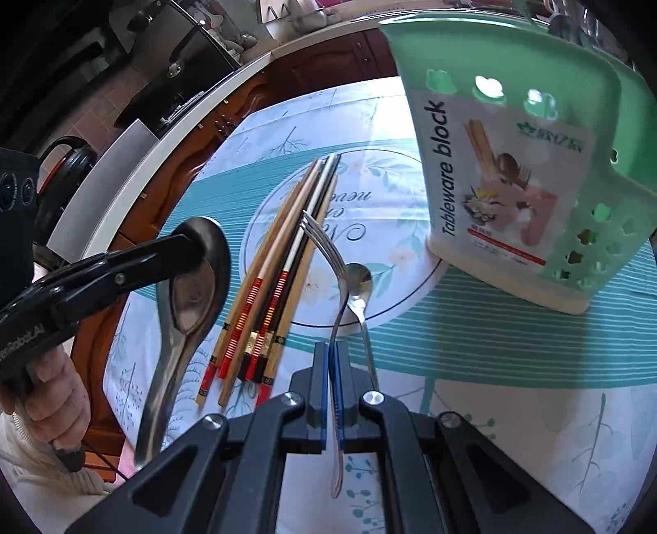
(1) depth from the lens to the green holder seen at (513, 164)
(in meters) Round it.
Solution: It's about 0.06 m away.
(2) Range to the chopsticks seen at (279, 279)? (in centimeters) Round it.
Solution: It's about 19 cm away.
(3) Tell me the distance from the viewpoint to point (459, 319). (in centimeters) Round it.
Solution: About 14 cm.
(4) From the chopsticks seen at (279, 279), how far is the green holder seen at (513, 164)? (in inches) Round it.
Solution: Best guess: 7 in.
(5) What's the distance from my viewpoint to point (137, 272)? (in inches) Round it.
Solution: Depth: 3 in.
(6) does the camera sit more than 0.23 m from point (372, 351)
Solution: nope
